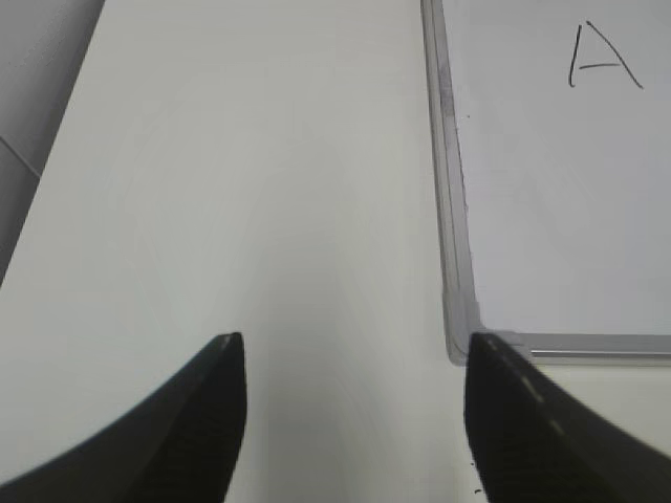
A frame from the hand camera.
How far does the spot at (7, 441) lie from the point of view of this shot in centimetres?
About 33.0 cm.
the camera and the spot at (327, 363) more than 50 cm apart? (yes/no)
No.
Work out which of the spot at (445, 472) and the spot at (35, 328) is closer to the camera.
The spot at (445, 472).
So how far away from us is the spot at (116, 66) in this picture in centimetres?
About 51.3 cm.
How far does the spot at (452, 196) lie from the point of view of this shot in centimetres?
About 40.4 cm.
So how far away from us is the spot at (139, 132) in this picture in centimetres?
About 46.5 cm.
